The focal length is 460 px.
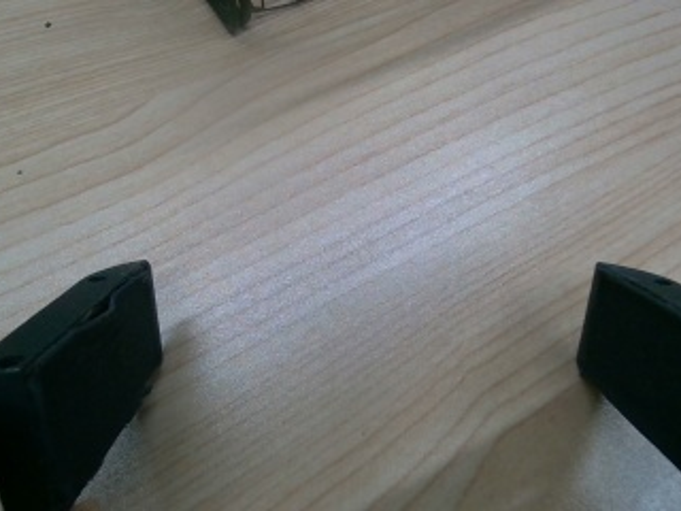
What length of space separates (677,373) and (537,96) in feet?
0.300

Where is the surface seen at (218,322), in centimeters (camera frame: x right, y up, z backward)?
(-2.7, -1.5, -10.1)

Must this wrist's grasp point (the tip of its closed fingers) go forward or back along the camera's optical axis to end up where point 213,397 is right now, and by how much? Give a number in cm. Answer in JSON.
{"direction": "back", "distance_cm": 2.0}

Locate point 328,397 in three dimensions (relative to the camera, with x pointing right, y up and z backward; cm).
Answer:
(-0.2, -2.9, -9.4)

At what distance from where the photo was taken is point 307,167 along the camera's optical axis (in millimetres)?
121

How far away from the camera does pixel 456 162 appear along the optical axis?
0.404 ft

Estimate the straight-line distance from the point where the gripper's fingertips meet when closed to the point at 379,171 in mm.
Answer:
31

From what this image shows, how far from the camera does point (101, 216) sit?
112 millimetres

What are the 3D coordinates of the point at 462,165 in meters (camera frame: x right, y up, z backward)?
(0.032, 0.024, -0.123)

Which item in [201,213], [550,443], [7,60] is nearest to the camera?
[550,443]

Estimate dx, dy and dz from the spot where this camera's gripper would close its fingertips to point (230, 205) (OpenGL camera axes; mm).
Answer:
(-32, 20, -1)

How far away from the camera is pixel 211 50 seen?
0.140 m

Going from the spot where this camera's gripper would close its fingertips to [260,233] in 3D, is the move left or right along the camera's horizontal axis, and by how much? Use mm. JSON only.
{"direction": "left", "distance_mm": 24}

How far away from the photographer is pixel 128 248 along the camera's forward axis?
0.108 metres

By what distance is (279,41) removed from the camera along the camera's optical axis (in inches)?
5.62

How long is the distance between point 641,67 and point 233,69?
12.3 cm

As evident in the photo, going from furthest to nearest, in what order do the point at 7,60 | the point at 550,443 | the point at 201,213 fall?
the point at 7,60
the point at 201,213
the point at 550,443

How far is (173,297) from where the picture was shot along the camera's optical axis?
103mm

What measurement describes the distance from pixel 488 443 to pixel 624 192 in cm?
7.5

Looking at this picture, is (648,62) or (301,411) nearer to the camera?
(301,411)

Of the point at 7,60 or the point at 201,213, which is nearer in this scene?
the point at 201,213

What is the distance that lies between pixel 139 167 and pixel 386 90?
0.072 m

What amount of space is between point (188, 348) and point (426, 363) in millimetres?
51

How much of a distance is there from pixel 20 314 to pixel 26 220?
0.025m

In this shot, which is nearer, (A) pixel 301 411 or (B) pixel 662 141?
(A) pixel 301 411

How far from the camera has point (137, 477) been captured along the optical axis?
8.6cm

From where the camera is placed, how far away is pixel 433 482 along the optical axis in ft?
0.288
